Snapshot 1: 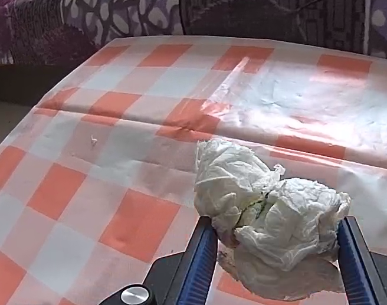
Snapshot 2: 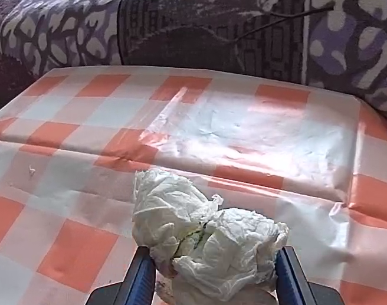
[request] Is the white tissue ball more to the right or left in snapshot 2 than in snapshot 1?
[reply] left
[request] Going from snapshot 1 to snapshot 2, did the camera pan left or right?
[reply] right
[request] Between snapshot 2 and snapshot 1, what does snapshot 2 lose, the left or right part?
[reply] left
